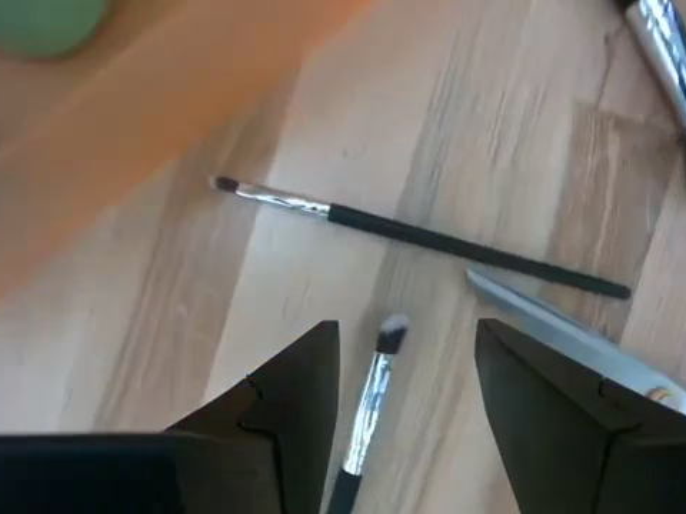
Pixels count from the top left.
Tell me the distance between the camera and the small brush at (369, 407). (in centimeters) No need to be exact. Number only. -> 15
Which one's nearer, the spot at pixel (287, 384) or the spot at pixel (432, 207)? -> spot at pixel (287, 384)
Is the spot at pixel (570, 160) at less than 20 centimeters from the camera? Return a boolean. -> true
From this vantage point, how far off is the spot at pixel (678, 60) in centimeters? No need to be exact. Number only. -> 14
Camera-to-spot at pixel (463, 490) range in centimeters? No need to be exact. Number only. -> 16
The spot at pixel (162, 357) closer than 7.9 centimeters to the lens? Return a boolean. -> false
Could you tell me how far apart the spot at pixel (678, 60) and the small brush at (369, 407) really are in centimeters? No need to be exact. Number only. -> 15
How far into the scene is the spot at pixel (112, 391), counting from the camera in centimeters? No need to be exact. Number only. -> 16
